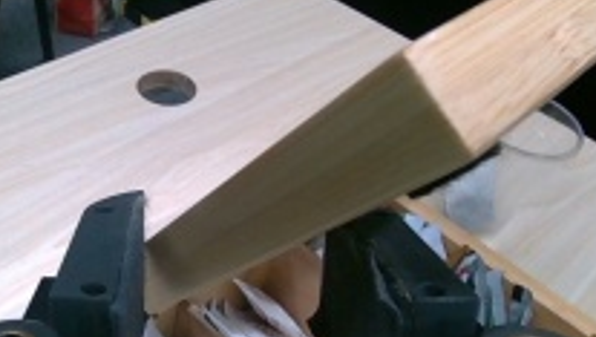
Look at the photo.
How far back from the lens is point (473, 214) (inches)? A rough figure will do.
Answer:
17
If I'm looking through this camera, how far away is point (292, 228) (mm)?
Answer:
82
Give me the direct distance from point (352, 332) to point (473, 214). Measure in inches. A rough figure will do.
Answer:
14
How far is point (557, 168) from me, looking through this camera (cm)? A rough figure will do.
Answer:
39
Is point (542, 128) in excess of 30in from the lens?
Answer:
no
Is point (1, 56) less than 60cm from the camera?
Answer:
no
